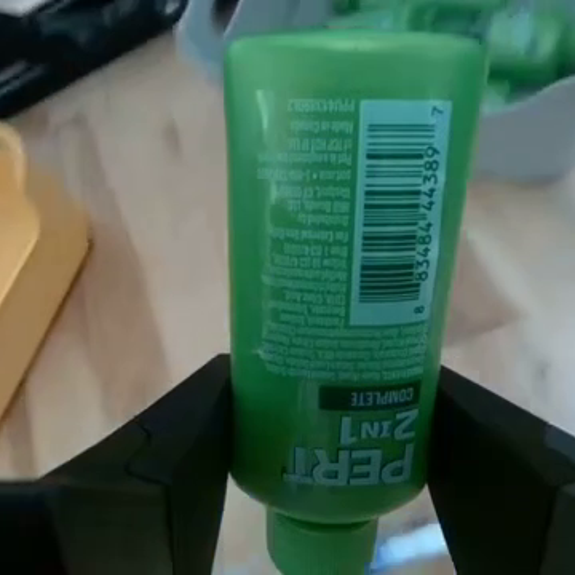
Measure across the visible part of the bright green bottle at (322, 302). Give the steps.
True size: about 3.4 cm
Opposite edges: (230, 302), (446, 302)
Apparent size = 446 - 230 = 216 px
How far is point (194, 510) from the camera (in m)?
0.071
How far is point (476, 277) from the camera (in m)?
0.244
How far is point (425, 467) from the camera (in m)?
0.090
